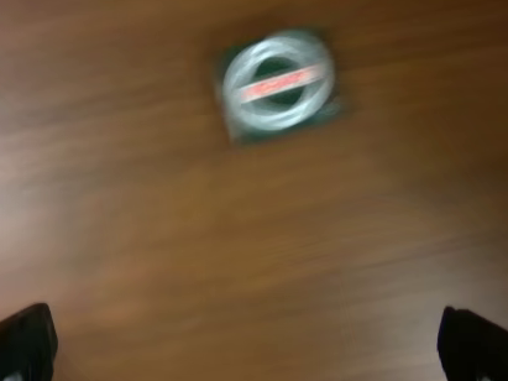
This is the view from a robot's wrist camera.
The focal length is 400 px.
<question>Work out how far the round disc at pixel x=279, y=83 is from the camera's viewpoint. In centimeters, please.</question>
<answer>25.6 centimeters</answer>
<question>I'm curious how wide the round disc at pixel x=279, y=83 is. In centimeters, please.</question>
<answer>5.7 centimeters</answer>
